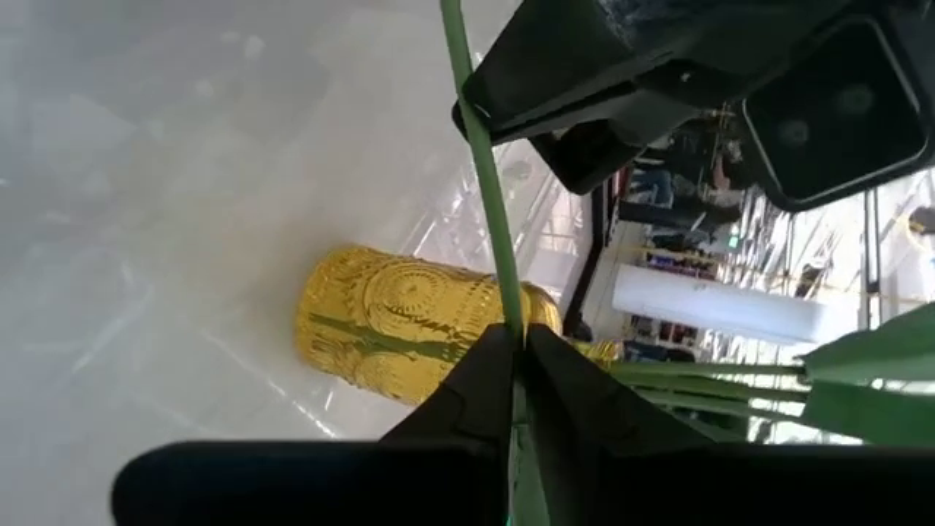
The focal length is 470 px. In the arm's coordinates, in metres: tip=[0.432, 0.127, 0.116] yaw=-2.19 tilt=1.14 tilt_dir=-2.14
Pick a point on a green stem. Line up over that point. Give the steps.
Green stem: at (501, 243)
Where the gripper would land: (190, 277)
Offset right in the image ~ 0.000 m
Offset up in the image ~ 0.024 m
Image right, in the arm's axes = (cos(yaw), sin(yaw)) = (cos(-2.19), sin(-2.19)) = (-0.580, -0.814)
Image up, in the arm's axes = (-sin(yaw), cos(yaw)) = (0.814, -0.580)
Move = offset right * image right + offset up * image up = 0.000 * (-0.580, -0.814) + 0.024 * (0.814, -0.580) = (0.020, -0.014) m
New position = tip + move = (0.432, 0.127) + (0.020, -0.014) = (0.452, 0.113) m
Distance to move = sqrt(0.020**2 + (-0.014)**2) = 0.024 m
Already lined up (within 0.02 m)? 0.024 >= 0.02, so no
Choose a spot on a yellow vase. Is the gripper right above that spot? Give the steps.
Yellow vase: at (398, 311)
Where the gripper would land: (190, 277)
Offset right in the image ~ 0.053 m
Offset up in the image ~ -0.025 m
Image right, in the arm's axes = (cos(yaw), sin(yaw)) = (cos(-2.19), sin(-2.19)) = (-0.580, -0.814)
Image up, in the arm's axes = (-sin(yaw), cos(yaw)) = (0.814, -0.580)
Move = offset right * image right + offset up * image up = 0.053 * (-0.580, -0.814) + (-0.025) * (0.814, -0.580) = (-0.051, -0.029) m
New position = tip + move = (0.432, 0.127) + (-0.051, -0.029) = (0.381, 0.098) m
Distance to move = sqrt((-0.051)**2 + (-0.029)**2) = 0.059 m
Lined up (within 0.02 m)? 0.059 >= 0.02, so no
